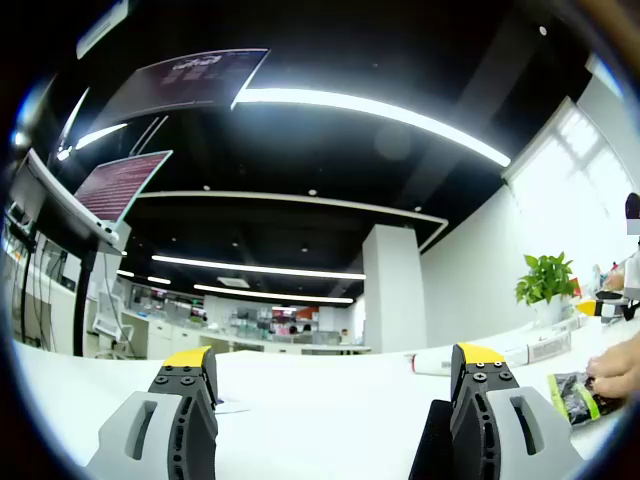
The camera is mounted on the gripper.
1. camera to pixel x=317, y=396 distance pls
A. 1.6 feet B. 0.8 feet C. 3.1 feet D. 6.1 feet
B.
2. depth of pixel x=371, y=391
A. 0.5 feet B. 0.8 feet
B.
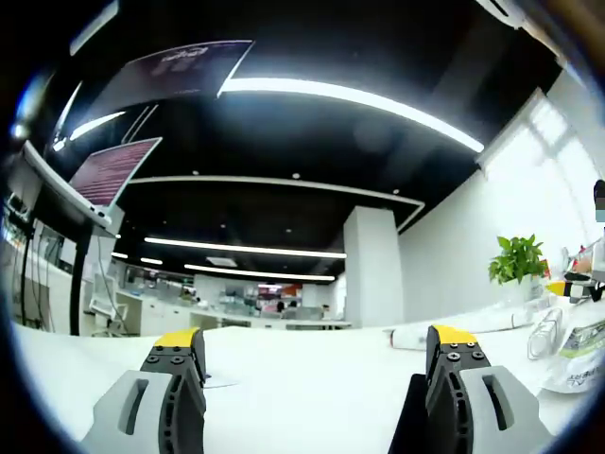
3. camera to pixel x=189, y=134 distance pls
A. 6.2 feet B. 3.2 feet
A.
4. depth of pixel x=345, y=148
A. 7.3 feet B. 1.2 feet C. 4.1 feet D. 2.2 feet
A.
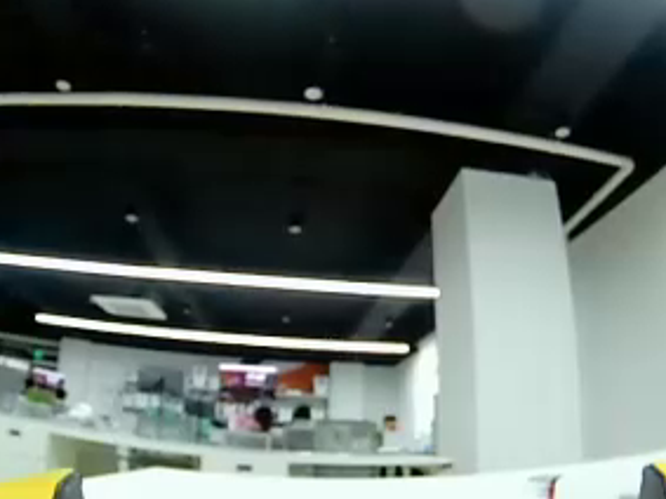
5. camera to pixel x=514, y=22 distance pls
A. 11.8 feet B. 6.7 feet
B.
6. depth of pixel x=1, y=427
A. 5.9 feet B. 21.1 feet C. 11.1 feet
A.
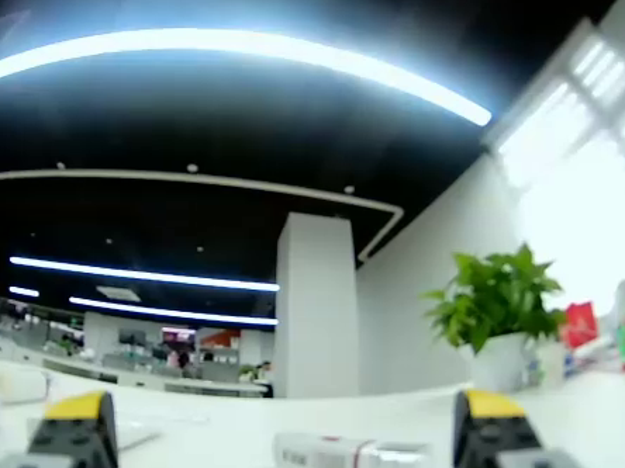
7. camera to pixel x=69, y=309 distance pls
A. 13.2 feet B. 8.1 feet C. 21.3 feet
A.
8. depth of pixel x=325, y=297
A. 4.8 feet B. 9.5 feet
B.
